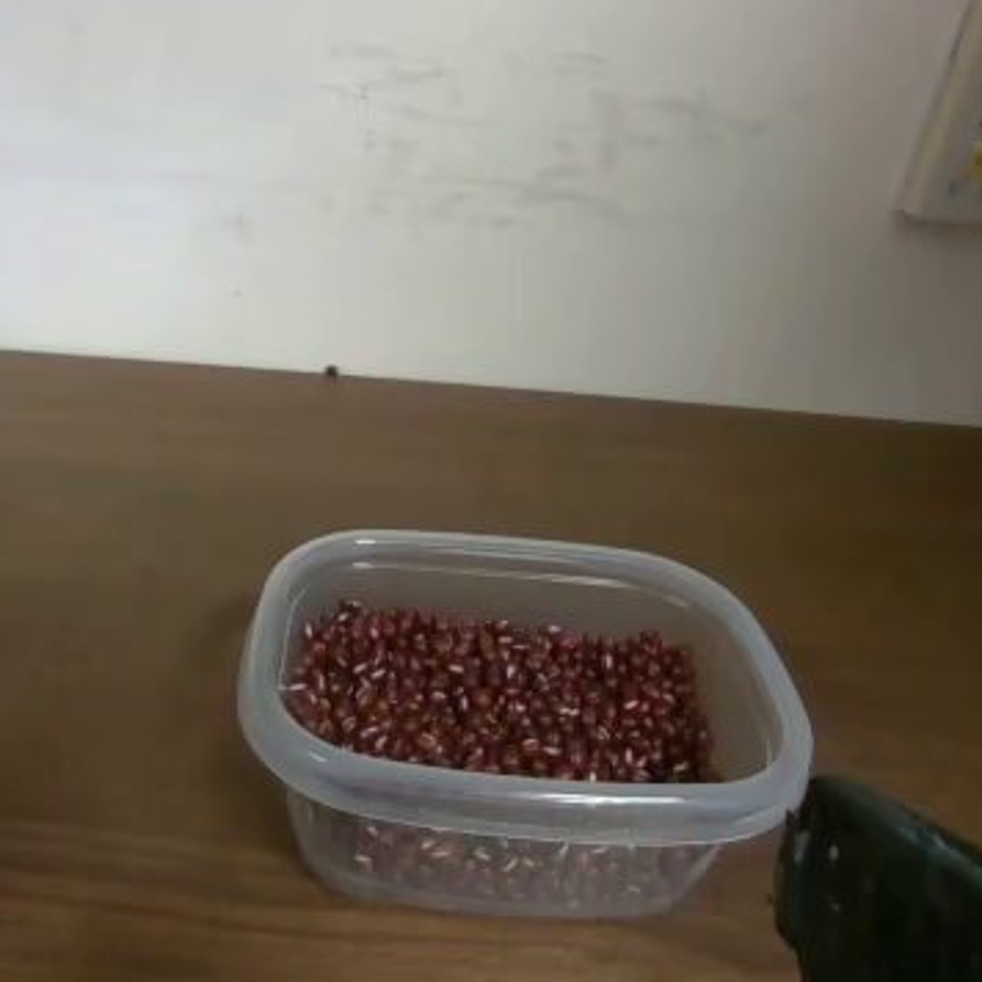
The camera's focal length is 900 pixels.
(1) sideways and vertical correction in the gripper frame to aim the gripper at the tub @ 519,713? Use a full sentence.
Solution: It's 4.8 cm right and 11.6 cm down in the gripper's frame.
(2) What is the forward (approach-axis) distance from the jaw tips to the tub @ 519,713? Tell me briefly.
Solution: 16.0 cm in the pointing direction.
